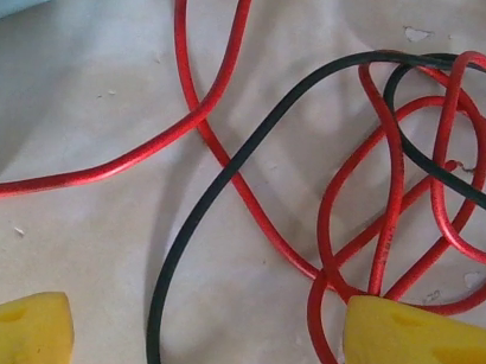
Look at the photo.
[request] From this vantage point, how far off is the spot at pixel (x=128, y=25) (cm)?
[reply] 12.4
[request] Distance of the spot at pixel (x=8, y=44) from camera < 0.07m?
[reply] Nope.
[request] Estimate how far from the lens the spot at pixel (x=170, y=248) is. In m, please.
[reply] 0.119
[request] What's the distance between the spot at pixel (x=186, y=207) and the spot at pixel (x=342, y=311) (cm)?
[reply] 5.2
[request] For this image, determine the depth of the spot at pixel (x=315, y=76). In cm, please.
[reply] 14.0
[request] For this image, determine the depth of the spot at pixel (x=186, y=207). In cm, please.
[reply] 12.2
